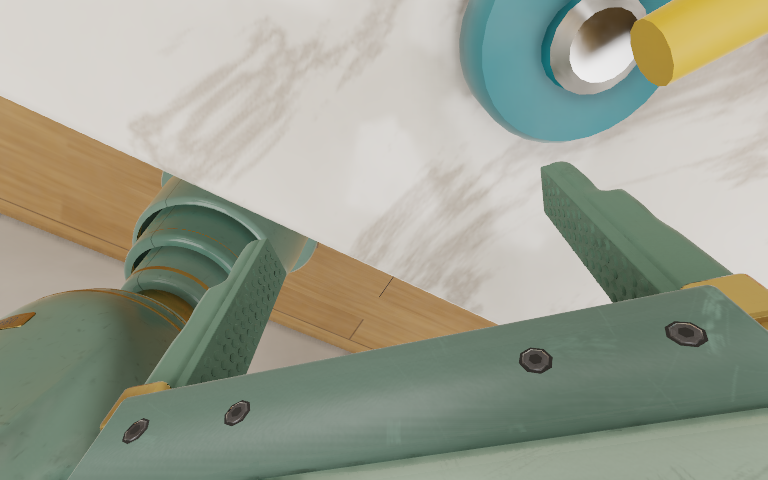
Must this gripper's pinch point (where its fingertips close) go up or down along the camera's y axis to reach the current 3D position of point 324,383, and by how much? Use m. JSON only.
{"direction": "down", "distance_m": 0.031}

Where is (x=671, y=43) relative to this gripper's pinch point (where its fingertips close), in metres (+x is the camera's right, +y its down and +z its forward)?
(0.081, -0.054, -0.038)

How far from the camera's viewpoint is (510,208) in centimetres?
27.3

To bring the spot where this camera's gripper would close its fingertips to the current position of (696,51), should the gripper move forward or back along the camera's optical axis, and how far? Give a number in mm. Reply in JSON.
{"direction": "back", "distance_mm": 38}

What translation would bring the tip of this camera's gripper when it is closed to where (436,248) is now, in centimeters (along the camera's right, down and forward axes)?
(3.4, 1.3, 14.1)

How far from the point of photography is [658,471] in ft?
0.131

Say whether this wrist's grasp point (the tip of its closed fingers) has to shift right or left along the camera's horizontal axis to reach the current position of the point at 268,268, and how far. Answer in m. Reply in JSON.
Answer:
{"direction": "left", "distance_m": 0.054}

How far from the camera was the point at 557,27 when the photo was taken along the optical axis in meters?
0.156

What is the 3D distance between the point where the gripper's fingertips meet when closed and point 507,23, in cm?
10.5

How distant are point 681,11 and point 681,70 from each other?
1.7 centimetres

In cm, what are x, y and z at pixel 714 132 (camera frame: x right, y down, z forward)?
(21.3, -6.9, 24.0)

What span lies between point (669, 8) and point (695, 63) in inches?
0.75

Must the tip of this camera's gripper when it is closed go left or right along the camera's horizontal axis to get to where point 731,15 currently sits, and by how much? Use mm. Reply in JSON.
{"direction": "right", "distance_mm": 95}

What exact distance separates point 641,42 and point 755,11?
1.09 inches

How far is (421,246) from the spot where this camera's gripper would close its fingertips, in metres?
0.142

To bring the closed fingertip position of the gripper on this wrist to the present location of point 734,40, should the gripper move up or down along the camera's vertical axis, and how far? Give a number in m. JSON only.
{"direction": "up", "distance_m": 0.055}

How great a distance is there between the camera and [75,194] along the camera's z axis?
52.22 inches

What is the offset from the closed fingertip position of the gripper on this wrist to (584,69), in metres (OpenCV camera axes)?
(0.078, -0.067, 0.006)

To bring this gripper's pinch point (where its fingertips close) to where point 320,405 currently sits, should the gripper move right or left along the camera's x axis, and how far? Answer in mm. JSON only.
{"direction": "left", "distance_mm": 18}

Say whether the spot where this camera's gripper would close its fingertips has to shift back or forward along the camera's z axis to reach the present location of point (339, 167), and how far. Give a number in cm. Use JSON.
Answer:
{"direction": "forward", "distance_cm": 10.9}
